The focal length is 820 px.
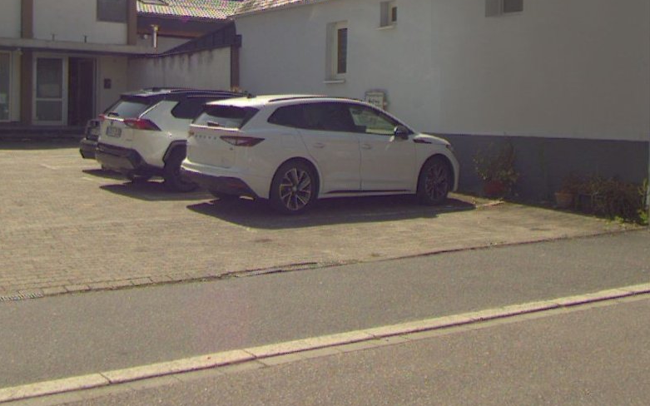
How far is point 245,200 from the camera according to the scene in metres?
11.9

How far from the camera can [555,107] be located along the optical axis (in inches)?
514

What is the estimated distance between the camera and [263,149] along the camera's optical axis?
1105 centimetres

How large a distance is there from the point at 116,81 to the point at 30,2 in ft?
12.8

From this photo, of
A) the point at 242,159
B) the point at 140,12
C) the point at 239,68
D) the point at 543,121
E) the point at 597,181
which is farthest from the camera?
the point at 140,12

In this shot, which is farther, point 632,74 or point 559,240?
point 632,74

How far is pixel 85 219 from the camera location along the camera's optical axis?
9773mm

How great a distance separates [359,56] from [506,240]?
8242mm

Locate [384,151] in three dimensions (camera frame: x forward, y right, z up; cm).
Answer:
(1245, 84, 75)

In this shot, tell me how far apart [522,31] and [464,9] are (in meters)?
1.56

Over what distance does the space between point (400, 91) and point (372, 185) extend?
4.18 m

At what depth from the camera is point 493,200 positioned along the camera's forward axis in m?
13.2

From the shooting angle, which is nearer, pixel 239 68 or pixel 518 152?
pixel 518 152

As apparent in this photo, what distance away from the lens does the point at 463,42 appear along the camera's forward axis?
14.8m

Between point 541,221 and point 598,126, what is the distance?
220 centimetres

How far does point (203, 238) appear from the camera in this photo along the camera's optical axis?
9117 mm

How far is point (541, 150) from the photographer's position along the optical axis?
44.5 feet

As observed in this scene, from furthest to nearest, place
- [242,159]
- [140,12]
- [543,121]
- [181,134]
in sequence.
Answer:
[140,12]
[543,121]
[181,134]
[242,159]

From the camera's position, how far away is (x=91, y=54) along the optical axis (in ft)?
86.1

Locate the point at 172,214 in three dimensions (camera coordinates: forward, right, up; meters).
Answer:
(10.48, -1.96, -0.15)

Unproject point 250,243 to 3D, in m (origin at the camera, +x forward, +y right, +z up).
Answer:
(9.09, -0.83, -0.42)

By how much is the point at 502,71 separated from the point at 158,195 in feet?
20.0

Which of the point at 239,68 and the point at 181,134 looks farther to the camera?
the point at 239,68
